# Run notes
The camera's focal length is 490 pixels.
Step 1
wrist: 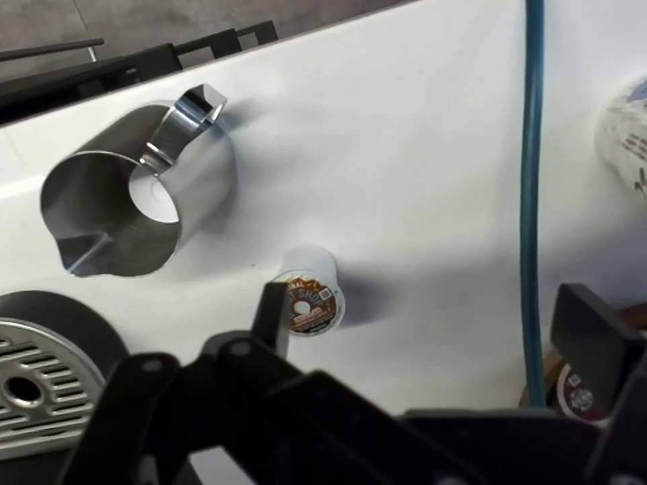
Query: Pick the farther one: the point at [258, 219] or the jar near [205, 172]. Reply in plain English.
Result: It's the point at [258, 219].
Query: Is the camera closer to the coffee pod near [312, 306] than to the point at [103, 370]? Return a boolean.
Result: True
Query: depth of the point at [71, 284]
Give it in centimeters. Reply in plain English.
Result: It's 35.0 cm away.
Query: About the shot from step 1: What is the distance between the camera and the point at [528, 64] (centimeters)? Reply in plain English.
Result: The point at [528, 64] sits about 24.1 cm away.
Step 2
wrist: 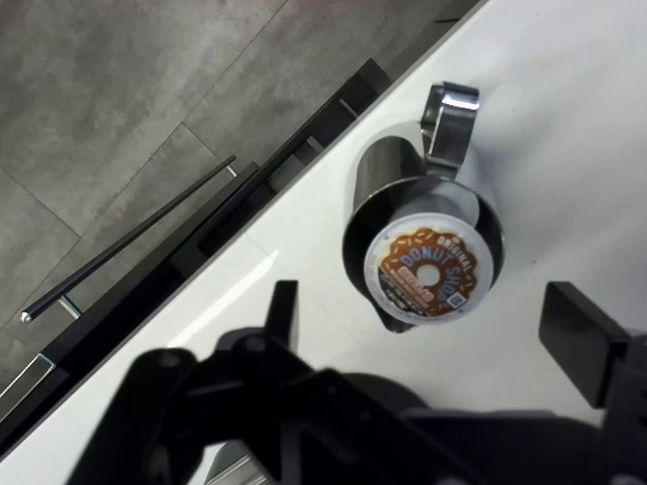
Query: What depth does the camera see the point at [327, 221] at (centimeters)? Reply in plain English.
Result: It's 29.4 cm away.
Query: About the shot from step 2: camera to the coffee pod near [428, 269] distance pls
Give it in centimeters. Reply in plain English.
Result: I'd estimate 16.9 cm.
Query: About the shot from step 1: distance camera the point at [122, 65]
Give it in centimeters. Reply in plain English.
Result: Its depth is about 39.8 cm.
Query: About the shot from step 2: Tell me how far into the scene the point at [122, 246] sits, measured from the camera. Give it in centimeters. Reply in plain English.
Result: That's 62.4 cm.
